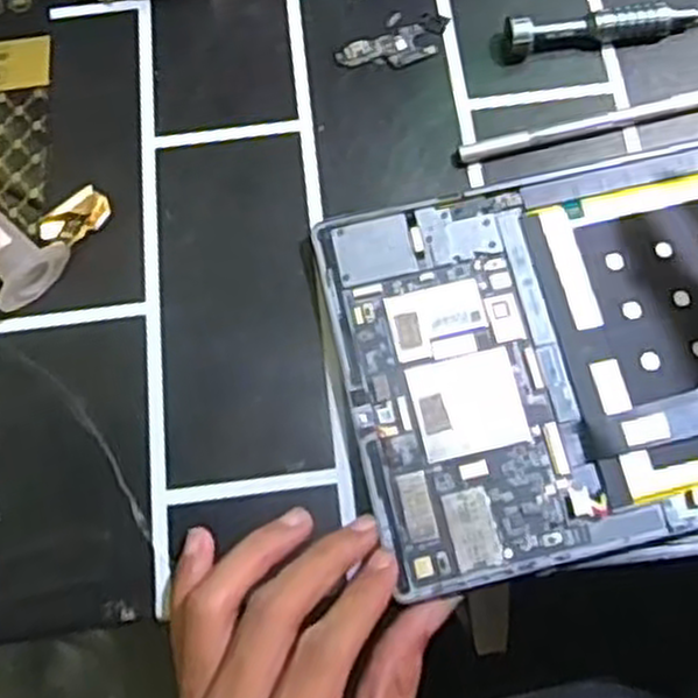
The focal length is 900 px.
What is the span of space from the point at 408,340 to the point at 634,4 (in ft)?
0.609

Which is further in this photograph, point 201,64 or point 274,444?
point 201,64

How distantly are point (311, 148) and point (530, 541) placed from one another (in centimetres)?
18.2

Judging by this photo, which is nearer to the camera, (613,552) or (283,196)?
(613,552)

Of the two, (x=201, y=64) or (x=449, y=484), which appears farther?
(x=201, y=64)

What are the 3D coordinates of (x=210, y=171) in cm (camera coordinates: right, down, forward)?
(-6.1, -7.8, 38.6)

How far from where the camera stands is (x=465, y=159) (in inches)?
14.96

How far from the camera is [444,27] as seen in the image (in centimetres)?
39.6

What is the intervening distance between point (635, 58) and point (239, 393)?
230 mm

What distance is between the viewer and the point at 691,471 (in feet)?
1.129

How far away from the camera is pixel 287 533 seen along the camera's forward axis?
0.339m

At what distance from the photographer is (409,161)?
38.2 centimetres

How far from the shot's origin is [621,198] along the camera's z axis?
14.51 inches

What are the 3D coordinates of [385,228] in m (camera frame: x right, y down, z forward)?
(0.015, -0.050, 0.368)

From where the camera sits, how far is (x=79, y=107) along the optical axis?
39.4 cm

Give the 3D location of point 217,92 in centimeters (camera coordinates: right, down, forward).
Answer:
(-6.0, -11.6, 39.4)

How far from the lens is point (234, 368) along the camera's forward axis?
0.366 meters

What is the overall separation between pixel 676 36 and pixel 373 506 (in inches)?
9.79

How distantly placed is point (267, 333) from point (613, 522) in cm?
14.9

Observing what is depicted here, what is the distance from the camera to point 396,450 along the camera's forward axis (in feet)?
1.151

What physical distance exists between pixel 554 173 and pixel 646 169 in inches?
1.55
